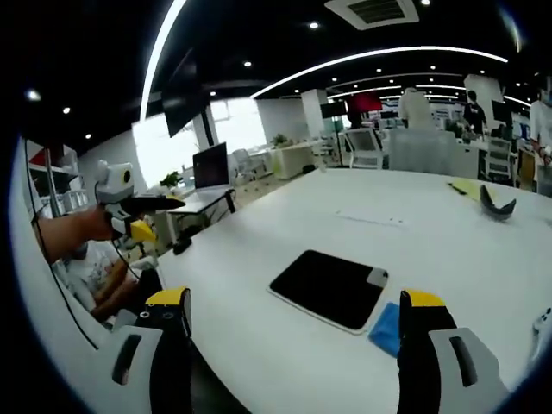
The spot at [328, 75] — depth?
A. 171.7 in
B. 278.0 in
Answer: A.
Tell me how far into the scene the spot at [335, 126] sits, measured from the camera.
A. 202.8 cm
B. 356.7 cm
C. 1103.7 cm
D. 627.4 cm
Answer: B.
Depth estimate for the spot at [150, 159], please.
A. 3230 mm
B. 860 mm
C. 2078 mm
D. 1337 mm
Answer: A.
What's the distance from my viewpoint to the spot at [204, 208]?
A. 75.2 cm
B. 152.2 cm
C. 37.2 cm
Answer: A.
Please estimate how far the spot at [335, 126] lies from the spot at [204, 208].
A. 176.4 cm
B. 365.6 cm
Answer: B.
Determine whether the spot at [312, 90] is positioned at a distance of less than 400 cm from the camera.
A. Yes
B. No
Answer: B.
